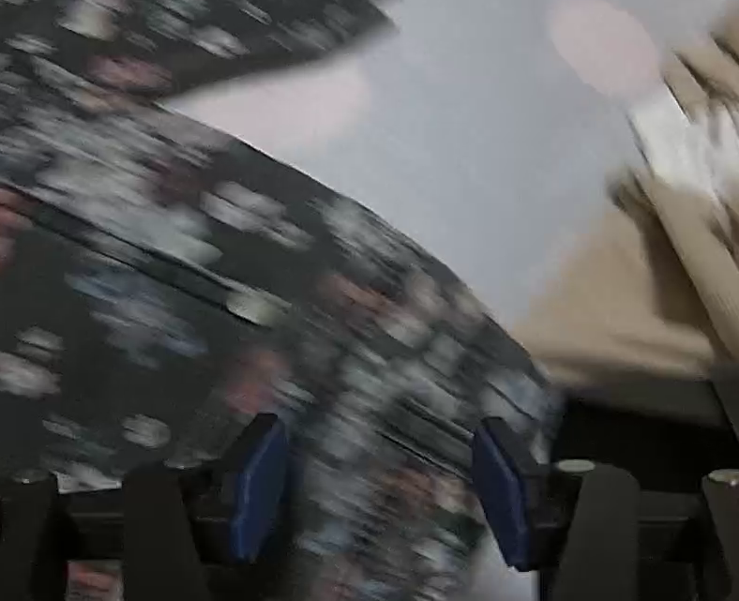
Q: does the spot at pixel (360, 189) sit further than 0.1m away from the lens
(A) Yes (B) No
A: (A) Yes
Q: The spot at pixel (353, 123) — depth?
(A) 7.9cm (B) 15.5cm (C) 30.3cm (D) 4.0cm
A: (C) 30.3cm
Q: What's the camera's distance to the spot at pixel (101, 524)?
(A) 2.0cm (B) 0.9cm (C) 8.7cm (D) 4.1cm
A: (C) 8.7cm
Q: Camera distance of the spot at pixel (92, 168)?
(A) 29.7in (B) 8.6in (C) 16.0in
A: (B) 8.6in
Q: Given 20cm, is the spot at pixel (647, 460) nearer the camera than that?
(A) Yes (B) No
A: (B) No
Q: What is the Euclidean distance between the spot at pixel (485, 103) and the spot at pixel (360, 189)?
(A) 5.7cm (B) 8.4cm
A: (B) 8.4cm
